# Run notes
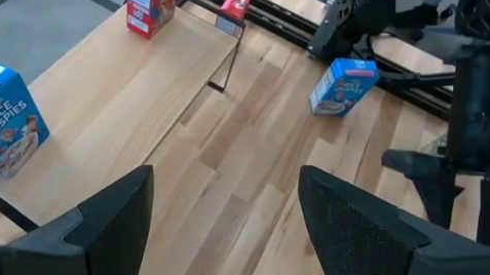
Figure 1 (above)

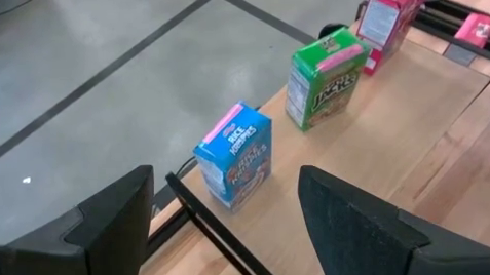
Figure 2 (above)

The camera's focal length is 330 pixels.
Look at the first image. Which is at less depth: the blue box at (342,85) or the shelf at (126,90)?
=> The shelf
